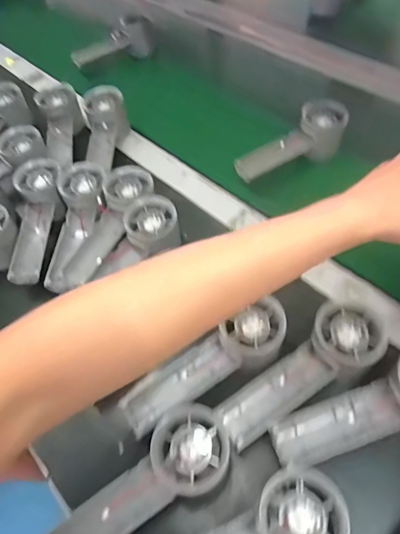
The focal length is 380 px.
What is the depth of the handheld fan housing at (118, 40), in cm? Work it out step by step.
Endpoints: (70, 53), (152, 40)
Physical size ≈ 14.9 cm
Size in the image = √((152 − 70)² + (53 − 40)²) = 83 px
Distance = focal length × physical size / size in the image = 380 × 14.9 / 83 = 68.2 cm
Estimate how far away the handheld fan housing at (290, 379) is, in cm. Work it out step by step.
Endpoints: (220, 420), (379, 318)
Physical size ≈ 15.5 cm
Size in the image = √((379 − 220)² + (420 − 318)²) = 189 px
Distance = focal length × physical size / size in the image = 380 × 15.5 / 189 = 31.2 cm
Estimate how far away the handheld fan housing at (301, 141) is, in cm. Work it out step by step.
Endpoints: (245, 182), (342, 103)
Physical size ≈ 16.3 cm
Size in the image = √((342 − 245)² + (182 − 103)²) = 125 px
Distance = focal length × physical size / size in the image = 380 × 16.3 / 125 = 49.6 cm
